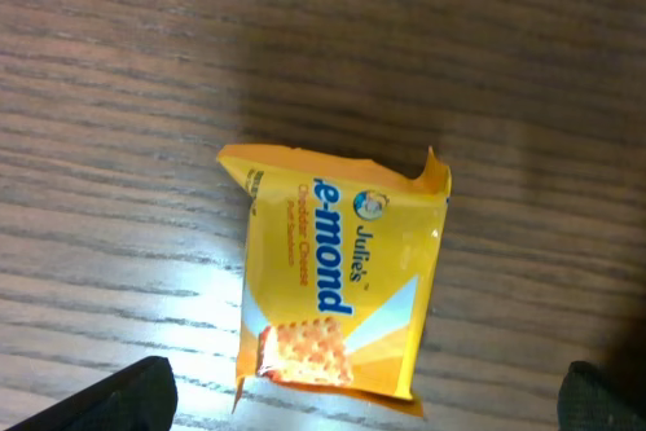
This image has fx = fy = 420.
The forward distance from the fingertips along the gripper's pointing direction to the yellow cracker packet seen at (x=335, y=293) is 1.9 centimeters.
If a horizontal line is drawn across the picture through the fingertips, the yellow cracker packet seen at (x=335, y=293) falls above it.
